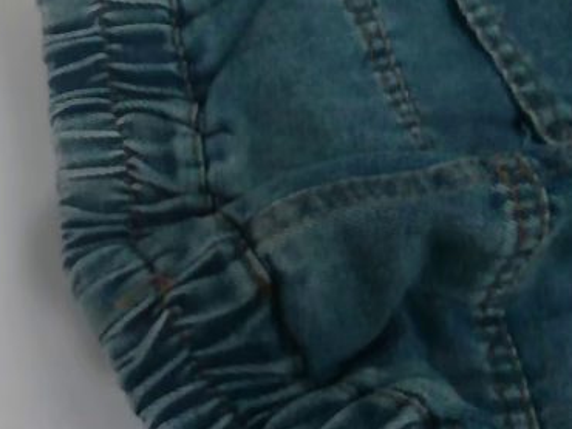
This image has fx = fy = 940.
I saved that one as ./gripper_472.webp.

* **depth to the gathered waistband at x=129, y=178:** 26.1 centimeters
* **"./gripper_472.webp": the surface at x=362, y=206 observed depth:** 25.3 centimeters
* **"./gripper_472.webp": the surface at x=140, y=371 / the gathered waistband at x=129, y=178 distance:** 5.5 centimeters
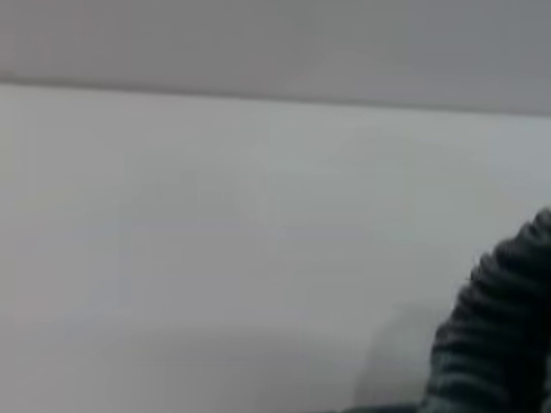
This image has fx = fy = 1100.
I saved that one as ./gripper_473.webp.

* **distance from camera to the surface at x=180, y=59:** 33.5 centimeters
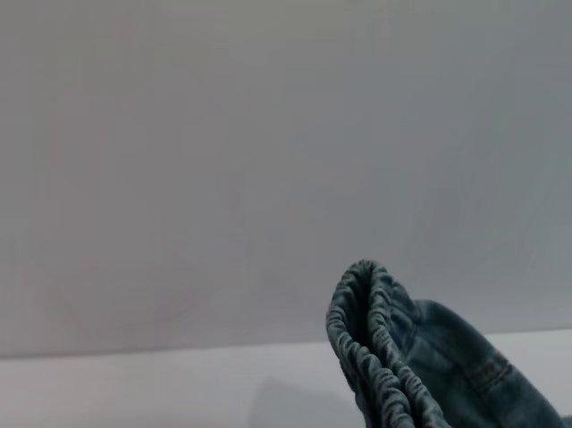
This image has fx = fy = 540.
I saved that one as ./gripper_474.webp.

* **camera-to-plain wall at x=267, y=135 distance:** 33.1 centimeters
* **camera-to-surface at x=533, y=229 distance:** 44.9 centimeters
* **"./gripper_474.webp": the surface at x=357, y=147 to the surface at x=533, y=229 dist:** 19.2 centimeters
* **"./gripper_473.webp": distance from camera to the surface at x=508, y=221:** 32.0 centimeters
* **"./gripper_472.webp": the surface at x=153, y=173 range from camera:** 26.1 centimeters
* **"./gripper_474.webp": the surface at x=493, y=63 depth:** 35.5 centimeters
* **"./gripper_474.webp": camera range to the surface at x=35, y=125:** 29.7 centimeters
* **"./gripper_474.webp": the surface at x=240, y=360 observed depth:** 40.6 centimeters
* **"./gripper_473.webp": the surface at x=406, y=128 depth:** 34.0 centimeters
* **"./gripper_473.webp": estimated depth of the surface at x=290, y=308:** 28.5 centimeters
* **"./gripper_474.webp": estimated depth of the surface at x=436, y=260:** 42.8 centimeters
